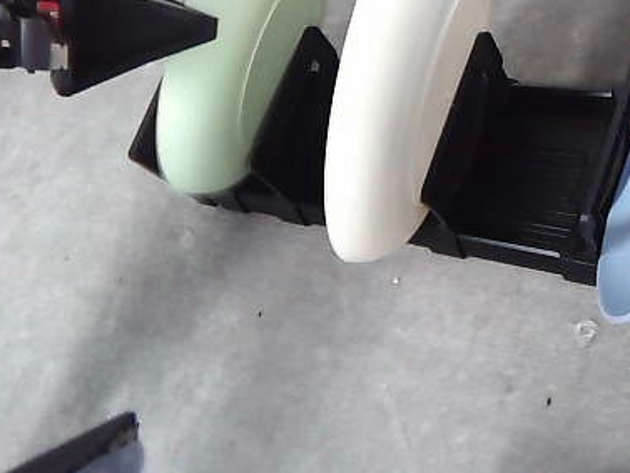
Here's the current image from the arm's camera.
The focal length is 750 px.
Q: Which half, top or bottom, does the plate seen at x=420, y=19 occupy after the frame is given a three-quarter turn clockwise?
A: top
Q: Which side of the image, left or right, is nearer to the plate seen at x=420, y=19?
A: right
